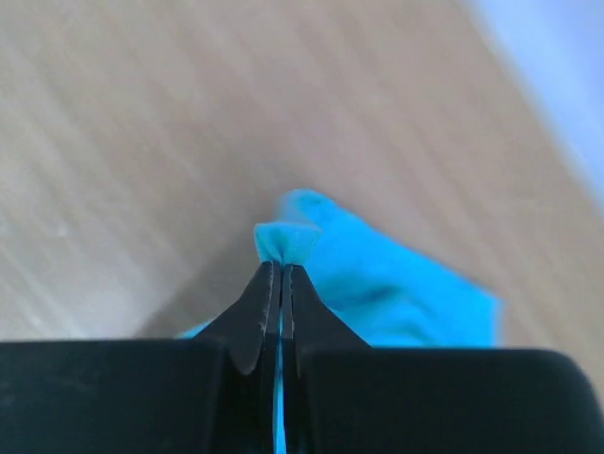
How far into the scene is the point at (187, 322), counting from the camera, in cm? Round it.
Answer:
27
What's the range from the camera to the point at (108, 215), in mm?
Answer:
254
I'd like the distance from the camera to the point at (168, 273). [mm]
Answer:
263
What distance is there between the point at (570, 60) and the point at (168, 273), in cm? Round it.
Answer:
33
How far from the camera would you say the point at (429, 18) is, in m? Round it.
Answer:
0.31
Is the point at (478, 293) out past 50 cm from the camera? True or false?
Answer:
false
